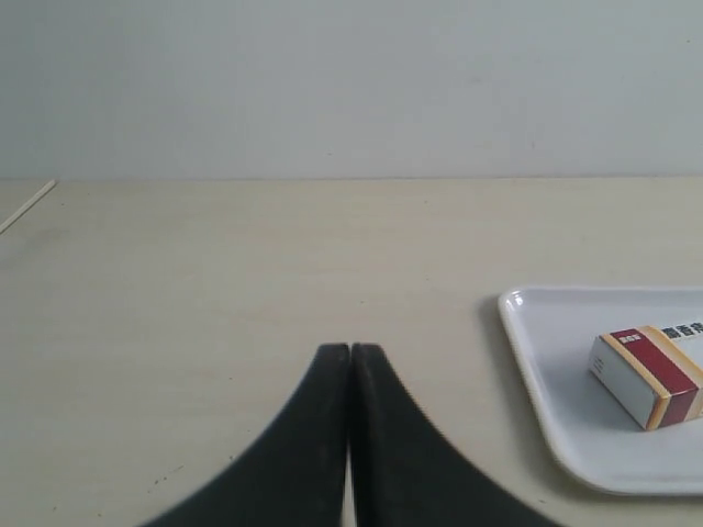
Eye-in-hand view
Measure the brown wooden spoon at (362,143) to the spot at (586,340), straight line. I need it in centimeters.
can't see any brown wooden spoon
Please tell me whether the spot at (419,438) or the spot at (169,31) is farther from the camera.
the spot at (169,31)
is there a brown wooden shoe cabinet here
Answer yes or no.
no
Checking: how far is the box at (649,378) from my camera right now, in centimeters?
about 32.5 cm
